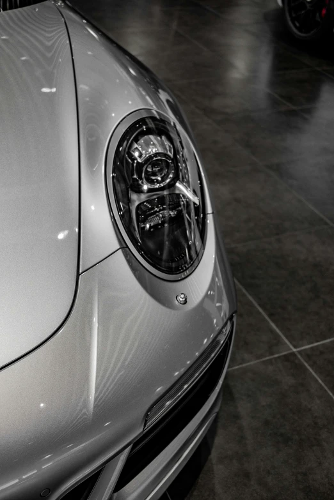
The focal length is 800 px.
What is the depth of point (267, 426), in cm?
173.2
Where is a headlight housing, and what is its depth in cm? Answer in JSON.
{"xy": [159, 195], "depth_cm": 140.8}
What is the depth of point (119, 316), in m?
1.242
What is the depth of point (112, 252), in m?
1.298
